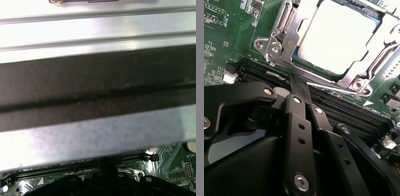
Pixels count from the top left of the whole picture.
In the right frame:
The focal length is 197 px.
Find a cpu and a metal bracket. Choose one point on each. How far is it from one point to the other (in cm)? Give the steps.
Cpu: pixel (337, 29), depth ≈ 12.9 cm
Metal bracket: pixel (285, 29), depth ≈ 13.7 cm
Offset in the image plane ≈ 3.4 cm
Depth offset = 13.7 − 12.9 = 0.8 cm
Distance = √(offset in the image plane² + depth offset²) = √(3.4² + 0.8²) = 3.5 cm
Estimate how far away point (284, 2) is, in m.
0.127
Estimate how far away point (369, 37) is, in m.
0.130
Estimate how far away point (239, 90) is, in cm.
10.3
